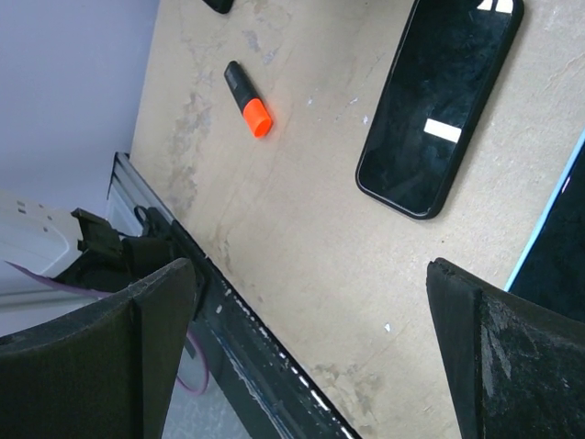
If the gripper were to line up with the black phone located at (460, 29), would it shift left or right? right
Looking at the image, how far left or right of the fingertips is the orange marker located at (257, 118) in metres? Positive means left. +0.056
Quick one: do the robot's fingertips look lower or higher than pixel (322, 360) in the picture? higher
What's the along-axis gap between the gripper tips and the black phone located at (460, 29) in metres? 0.174
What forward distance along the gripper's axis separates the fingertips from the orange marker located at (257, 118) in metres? 0.253
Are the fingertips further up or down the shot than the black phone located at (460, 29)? down
